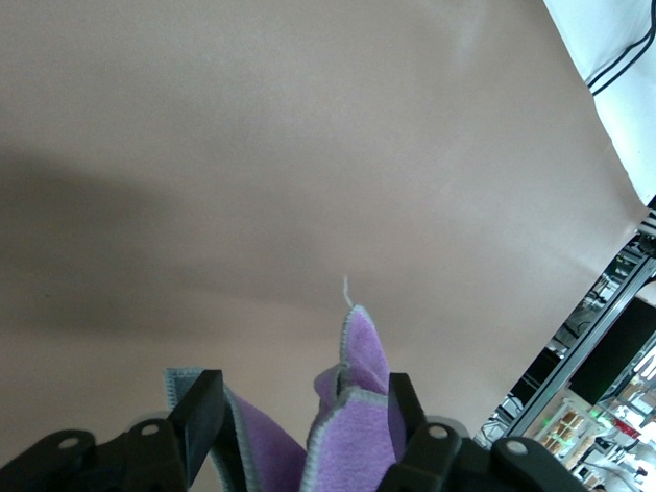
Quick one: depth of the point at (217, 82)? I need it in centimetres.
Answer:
34.2 cm
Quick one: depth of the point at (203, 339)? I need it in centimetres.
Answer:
47.1 cm
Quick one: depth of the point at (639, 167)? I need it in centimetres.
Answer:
94.0 cm
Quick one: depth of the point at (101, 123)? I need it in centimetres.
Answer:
31.0 cm
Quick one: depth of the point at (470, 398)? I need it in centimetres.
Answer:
110.1 cm
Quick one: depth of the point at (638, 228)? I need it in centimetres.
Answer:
117.9 cm
